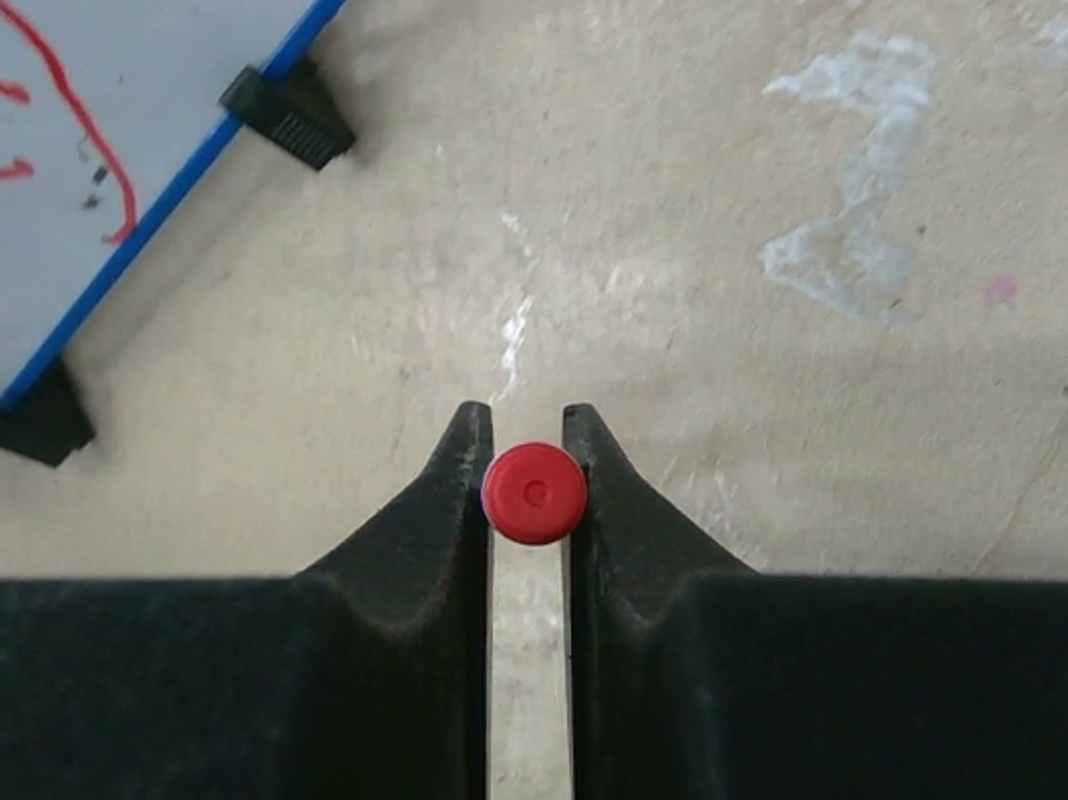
Q: Looking at the small red plastic cap at pixel 534,479, how wide is it? I need it in cm. Just the number.
A: 1.1
